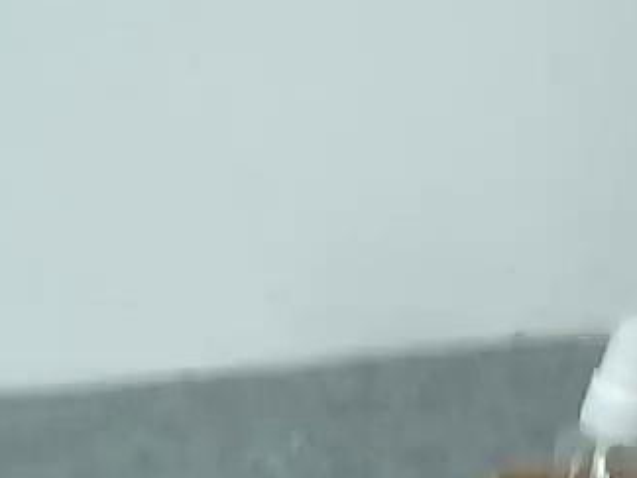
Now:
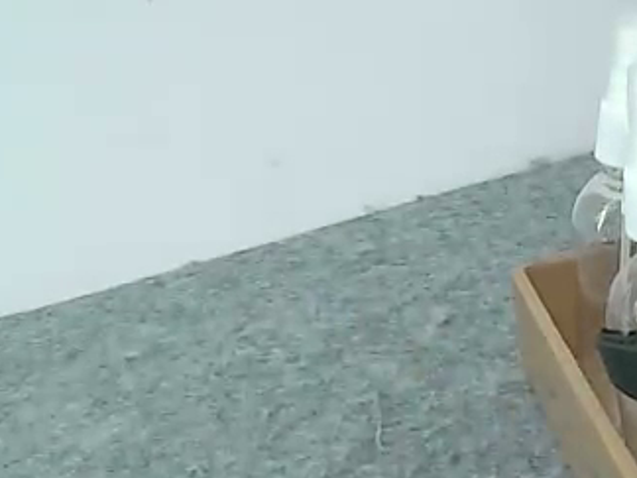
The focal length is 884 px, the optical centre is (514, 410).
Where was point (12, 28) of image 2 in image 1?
[78, 155]
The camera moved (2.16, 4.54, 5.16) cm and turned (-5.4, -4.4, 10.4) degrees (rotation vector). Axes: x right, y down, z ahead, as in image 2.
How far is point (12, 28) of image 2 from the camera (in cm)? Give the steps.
Same point in image 1: (78, 155)
Lens distortion: small
Without the rotation = (78, 155) rotated by (5.4, 4.4, -10.4) degrees = (103, 151)
Parallax in y = 151 − 28 = 123 px
Pixels from centre = 151 − 410 = -259 px
Depth = (focal length × move down − pixels from centre × move ahead) / parallax = (884 × 4.54 − (-259) × 5.16) / 123 = (4013.36 − (-1336.44)) / 123 = 5349.8 / 123 = 43.5 cm
